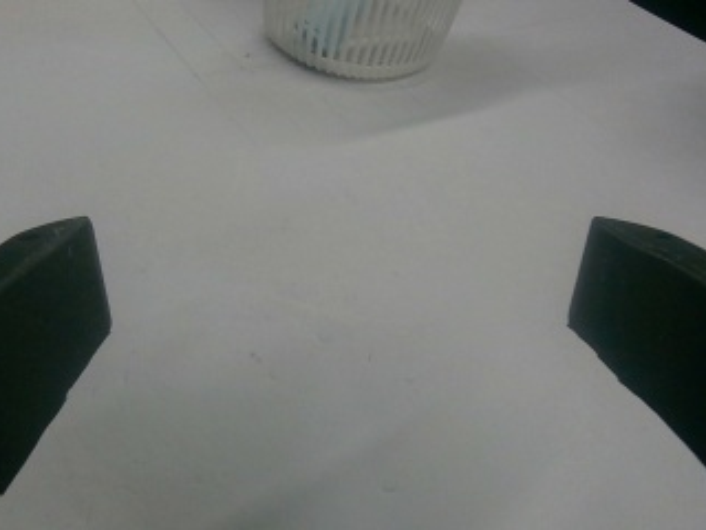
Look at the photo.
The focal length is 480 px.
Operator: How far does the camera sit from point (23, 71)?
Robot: 234 millimetres
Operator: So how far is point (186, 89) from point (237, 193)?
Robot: 86 millimetres
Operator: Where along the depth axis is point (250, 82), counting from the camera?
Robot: 278 millimetres
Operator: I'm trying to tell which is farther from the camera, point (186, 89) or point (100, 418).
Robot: Point (186, 89)
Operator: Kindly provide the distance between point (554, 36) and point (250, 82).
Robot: 309 millimetres
